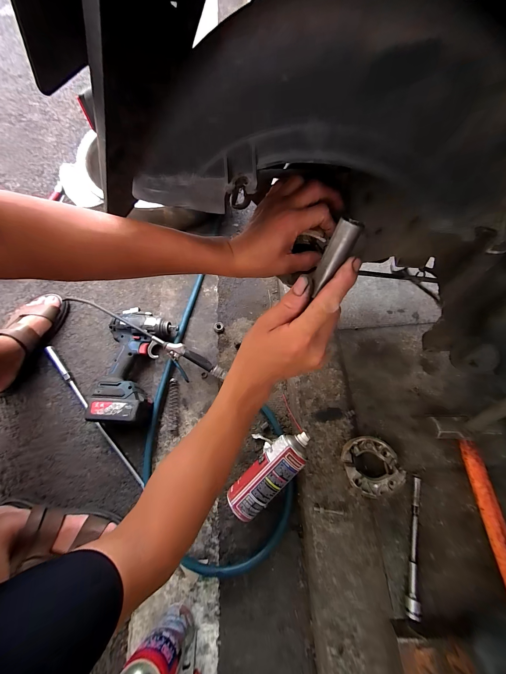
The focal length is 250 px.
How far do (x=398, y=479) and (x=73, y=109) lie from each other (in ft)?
4.943

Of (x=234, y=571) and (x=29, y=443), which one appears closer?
(x=234, y=571)

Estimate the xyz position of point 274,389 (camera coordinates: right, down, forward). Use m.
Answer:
(0.051, 0.122, 0.579)

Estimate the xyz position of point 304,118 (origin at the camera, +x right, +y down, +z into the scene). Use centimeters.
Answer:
(3.9, -16.5, 18.8)

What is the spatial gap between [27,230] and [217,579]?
0.604 metres

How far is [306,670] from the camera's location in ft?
1.332

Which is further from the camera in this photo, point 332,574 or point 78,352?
point 78,352

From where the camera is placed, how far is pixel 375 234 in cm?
35.8

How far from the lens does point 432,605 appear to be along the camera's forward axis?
1.284ft

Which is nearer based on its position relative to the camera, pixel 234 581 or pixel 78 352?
pixel 234 581

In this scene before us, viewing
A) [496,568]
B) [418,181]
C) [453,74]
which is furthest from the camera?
[496,568]

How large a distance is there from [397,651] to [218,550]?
1.000ft

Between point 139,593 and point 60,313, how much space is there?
61.3 centimetres

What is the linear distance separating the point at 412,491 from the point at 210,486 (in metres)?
0.392

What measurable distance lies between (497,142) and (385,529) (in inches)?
21.70

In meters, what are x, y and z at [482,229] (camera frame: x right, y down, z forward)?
(0.213, -0.100, 0.230)

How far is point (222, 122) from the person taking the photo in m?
0.202

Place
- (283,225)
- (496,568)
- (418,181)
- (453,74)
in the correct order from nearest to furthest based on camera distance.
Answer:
1. (453,74)
2. (418,181)
3. (283,225)
4. (496,568)

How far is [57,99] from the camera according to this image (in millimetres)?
934

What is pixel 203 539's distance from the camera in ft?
1.549

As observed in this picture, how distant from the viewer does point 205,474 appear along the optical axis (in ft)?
0.921

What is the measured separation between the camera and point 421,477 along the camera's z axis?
46.4cm

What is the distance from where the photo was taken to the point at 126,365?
55.2cm
